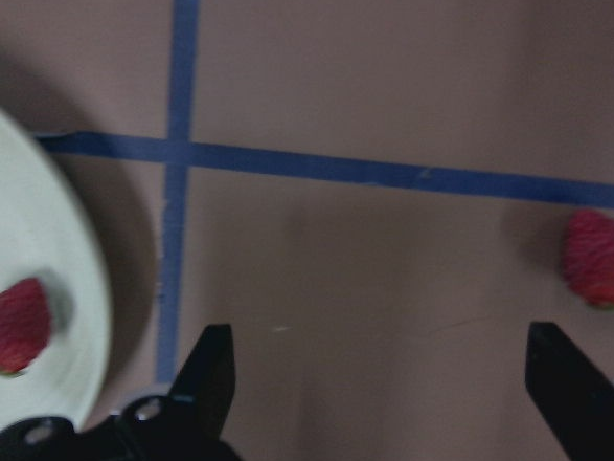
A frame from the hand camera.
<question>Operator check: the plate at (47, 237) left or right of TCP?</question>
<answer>Left.</answer>
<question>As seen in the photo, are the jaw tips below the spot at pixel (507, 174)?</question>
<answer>Yes.</answer>
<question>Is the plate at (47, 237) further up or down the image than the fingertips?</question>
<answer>Up.</answer>
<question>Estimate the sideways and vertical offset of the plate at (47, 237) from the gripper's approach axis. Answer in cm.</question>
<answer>Left: 12.9 cm and up: 2.4 cm.</answer>
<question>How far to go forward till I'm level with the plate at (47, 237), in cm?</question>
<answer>Approximately 3.6 cm.</answer>
